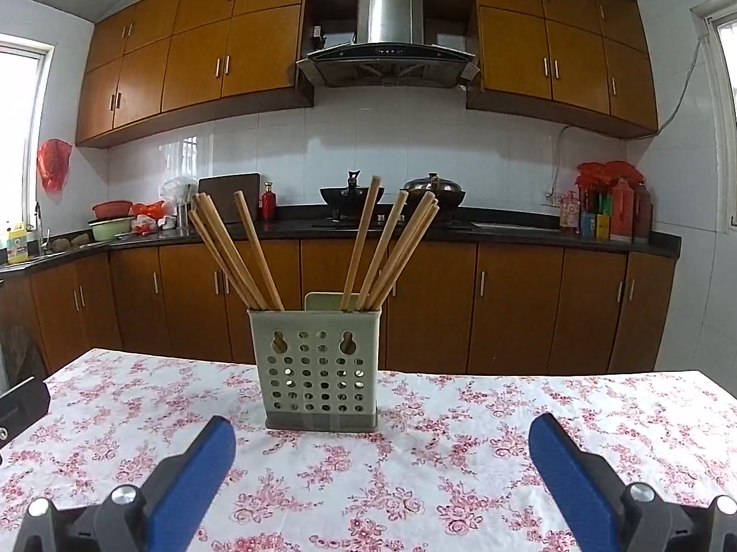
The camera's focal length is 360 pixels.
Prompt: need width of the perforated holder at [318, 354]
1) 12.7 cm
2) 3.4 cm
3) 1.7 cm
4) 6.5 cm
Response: 1)

